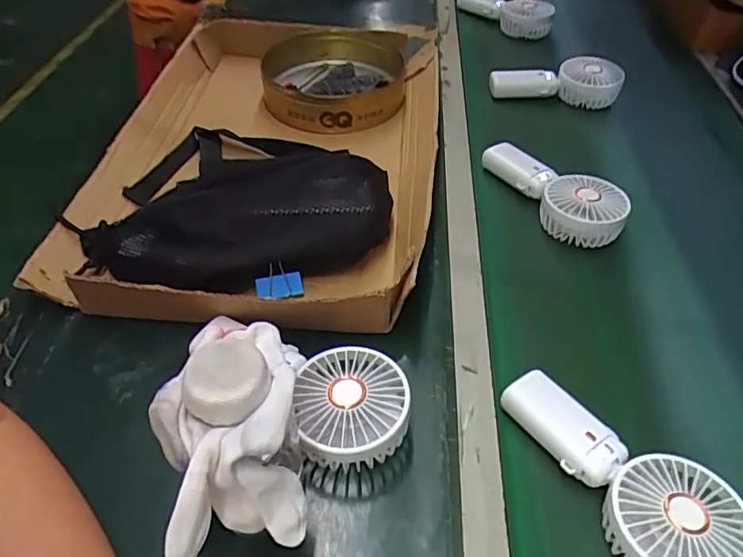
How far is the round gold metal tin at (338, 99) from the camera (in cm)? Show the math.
Edge pixels: (261, 81), (405, 81)
Actual size ≈ 18.9 cm
Size in pixels = 405 - 261 = 144 px
Focal length ≈ 550 px
Depth = focal length × actual size / size in pixels = 550 × 18.9 / 144 = 72.2 cm
